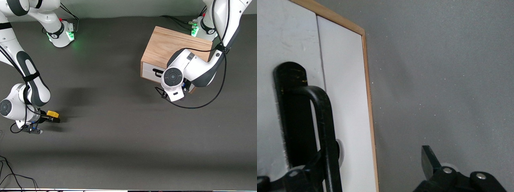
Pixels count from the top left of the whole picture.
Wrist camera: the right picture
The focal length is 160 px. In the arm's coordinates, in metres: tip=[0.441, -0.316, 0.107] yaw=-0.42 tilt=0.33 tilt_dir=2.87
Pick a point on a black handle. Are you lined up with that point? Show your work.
Black handle: pixel (322, 132)
Going straight down, the gripper lands at: (402, 123)
Gap right in the picture ≈ -0.028 m
Gap up in the picture ≈ 0.040 m, ignoring height (the point only appears below the landing spot because of the viewpoint)
Picture right, in the arm's axes = (cos(yaw), sin(yaw)) = (cos(-0.42), sin(-0.42)) = (0.913, -0.408)
Picture up, in the arm's axes = (-sin(yaw), cos(yaw)) = (0.408, 0.913)
Move = gap right × picture right + gap up × picture up = -0.028 × (0.913, -0.408) + 0.040 × (0.408, 0.913) = (-0.009, 0.048) m
New position = tip + move = (0.441, -0.316) + (-0.009, 0.048) = (0.432, -0.268) m
Distance to move = √((-0.009)² + 0.048²) = 0.049 m
Lined up (within 0.02 m)? 0.049 ≥ 0.02, so no
